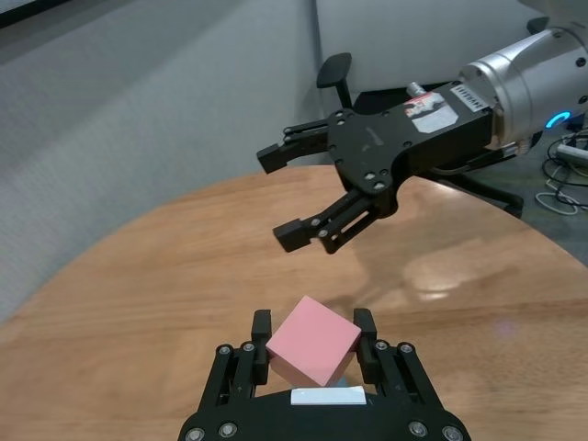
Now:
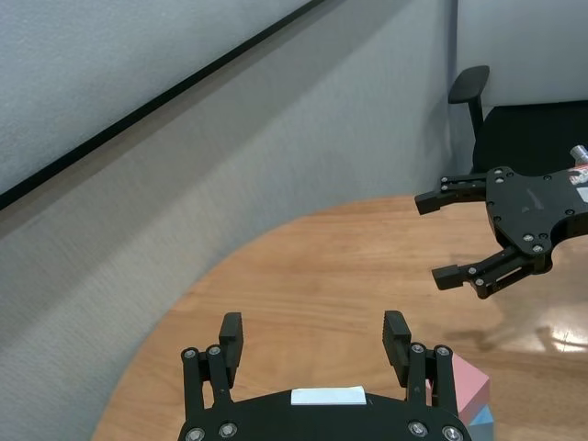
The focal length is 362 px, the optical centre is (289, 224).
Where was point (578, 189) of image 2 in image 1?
[413, 121]
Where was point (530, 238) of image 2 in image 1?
[372, 176]
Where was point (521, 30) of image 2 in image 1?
[373, 19]
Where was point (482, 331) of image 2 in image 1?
[349, 296]
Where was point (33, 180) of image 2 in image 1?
out of view
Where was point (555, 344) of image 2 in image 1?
[418, 294]
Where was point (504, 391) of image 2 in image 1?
hidden
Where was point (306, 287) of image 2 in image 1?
[160, 284]
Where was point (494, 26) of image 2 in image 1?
[350, 14]
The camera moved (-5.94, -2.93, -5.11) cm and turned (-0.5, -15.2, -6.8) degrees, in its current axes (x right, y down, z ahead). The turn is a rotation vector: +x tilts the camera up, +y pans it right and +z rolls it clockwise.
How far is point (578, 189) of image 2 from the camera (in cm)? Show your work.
In image 1: (413, 121)
Lens distortion: small
Corrected for the turn = (413, 121) rotated by (0.5, 15.2, 6.8) degrees = (549, 126)
Disparity in y = 126 − 189 = -63 px
Pixels from centre = 126 − 224 = -98 px
Depth = (focal length × move down − pixels from centre × move ahead) / disparity = (362 × (-2.93) − (-98) × (-5.11)) / (-63) = (-1060.66 − 500.78) / (-63) = -1561.44 / (-63) = 24.8 cm
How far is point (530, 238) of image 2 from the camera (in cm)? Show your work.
In image 1: (372, 176)
Lens distortion: small
Corrected for the turn = (372, 176) rotated by (0.5, 15.2, 6.8) degrees = (489, 185)
Disparity in y = 185 − 238 = -53 px
Pixels from centre = 185 − 224 = -39 px
Depth = (focal length × move down − pixels from centre × move ahead) / disparity = (362 × (-2.93) − (-39) × (-5.11)) / (-53) = (-1060.66 − 199.29) / (-53) = -1259.95 / (-53) = 23.8 cm
